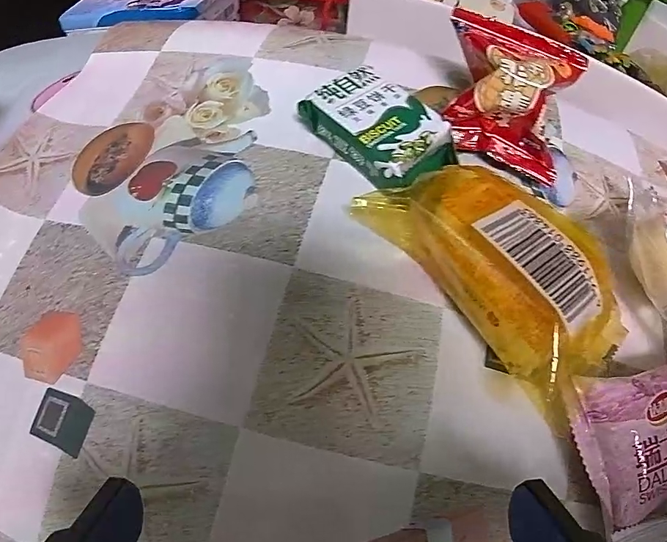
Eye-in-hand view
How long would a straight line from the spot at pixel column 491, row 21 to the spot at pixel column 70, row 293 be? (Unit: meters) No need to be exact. 0.24 meters
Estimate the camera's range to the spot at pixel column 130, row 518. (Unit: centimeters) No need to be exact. 9 centimeters
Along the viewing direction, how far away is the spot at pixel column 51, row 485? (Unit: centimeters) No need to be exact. 12 centimeters
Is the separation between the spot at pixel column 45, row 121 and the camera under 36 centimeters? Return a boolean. true
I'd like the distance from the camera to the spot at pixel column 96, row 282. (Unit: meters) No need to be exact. 0.17 meters
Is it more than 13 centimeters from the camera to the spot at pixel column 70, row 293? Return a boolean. true
